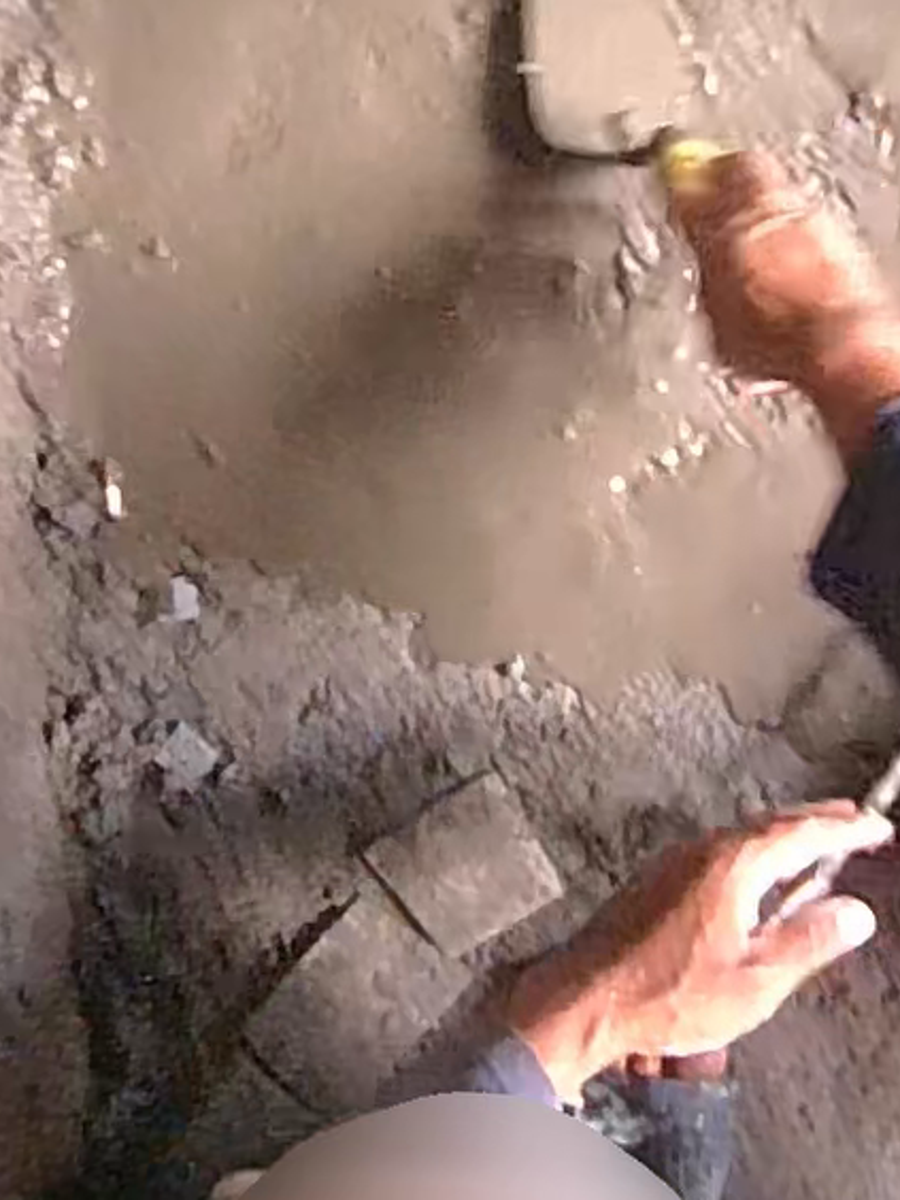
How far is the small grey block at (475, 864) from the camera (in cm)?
69.2
